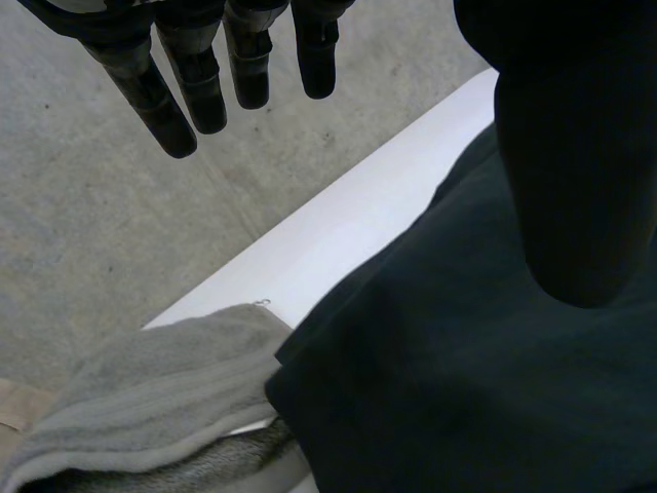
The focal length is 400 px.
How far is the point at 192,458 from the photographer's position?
0.237 meters

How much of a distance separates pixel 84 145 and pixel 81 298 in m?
0.213

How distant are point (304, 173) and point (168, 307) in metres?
0.322

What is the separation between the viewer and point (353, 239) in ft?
1.675

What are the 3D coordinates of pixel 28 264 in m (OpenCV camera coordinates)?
(-0.396, 0.019, 0.525)

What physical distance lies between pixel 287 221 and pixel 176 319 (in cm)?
23.8

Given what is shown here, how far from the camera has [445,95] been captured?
871mm

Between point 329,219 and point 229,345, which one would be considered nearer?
point 229,345

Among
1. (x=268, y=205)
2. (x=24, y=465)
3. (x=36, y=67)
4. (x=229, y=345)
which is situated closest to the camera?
(x=24, y=465)

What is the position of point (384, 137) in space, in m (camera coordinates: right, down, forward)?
(0.110, -0.225, 0.804)

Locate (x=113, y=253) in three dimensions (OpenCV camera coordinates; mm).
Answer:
(-312, 5, 579)

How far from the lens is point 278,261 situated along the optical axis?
0.564 m

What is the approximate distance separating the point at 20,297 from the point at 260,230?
1.142ft

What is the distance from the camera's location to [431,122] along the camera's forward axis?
2.497 feet

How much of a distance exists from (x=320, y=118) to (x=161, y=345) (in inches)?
20.36

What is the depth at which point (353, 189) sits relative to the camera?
2.156ft

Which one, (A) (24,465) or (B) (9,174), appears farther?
(B) (9,174)

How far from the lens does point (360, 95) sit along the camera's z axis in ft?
2.499

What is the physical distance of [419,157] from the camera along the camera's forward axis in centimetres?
64.2

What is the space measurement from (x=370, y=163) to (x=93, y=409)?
0.579 m

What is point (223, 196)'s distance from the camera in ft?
2.142

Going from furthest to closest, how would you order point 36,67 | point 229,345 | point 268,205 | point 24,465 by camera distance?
point 268,205 > point 36,67 > point 229,345 > point 24,465
